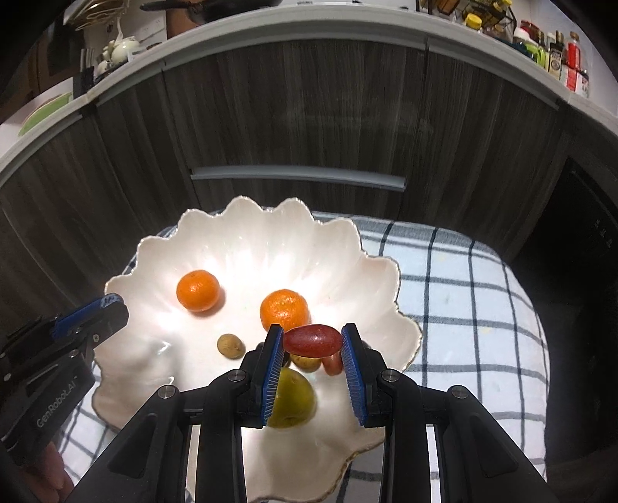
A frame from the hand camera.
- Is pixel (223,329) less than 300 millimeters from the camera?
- yes
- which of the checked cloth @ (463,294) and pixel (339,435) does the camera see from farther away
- the checked cloth @ (463,294)
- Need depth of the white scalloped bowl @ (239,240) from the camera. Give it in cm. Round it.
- 26 centimeters
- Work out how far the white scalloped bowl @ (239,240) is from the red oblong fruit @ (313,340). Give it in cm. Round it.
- 18 centimeters
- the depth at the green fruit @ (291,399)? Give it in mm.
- 141 millimeters
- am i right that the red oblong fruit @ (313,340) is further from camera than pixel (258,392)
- yes
